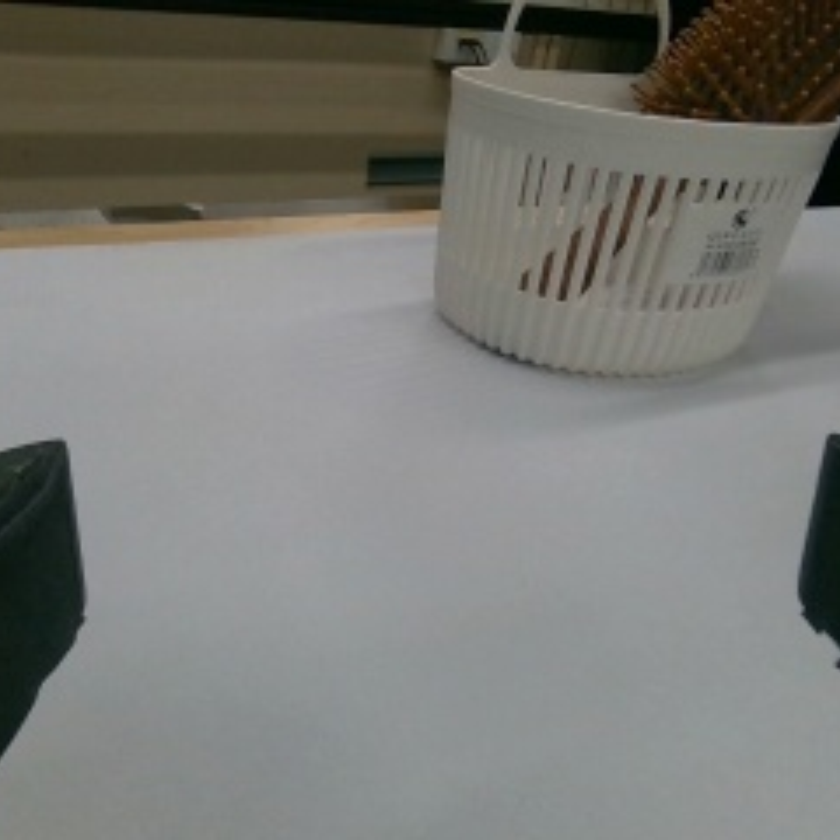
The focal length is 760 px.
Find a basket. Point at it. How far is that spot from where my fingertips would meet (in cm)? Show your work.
Where the fingertips would meet: pixel (426, 470), depth ≈ 11.4 cm
Basket: pixel (600, 264), depth ≈ 27.9 cm
Forward = object depth − fingertip depth = 27.9 − 11.4 = 16.5 cm
Right of the fingertips ≈ 7.8 cm
Down from the fingertips ≈ -6.5 cm
Total distance = √(forward² + right² + down²) = √(16.5² + 7.8² + (-6.5)²) = 19.4 cm
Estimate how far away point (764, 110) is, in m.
0.304
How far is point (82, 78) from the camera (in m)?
1.246
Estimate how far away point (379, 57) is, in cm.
143.4
